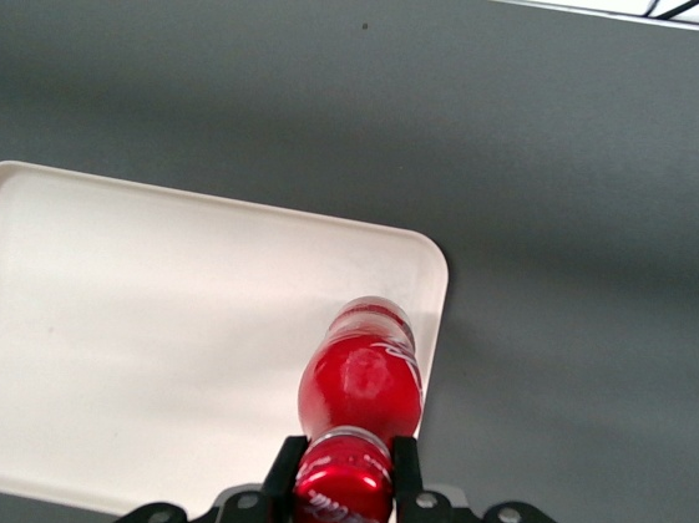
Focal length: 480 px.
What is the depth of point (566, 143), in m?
0.366
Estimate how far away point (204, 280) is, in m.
0.380
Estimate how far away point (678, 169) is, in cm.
36.5
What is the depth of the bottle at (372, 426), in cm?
18.3
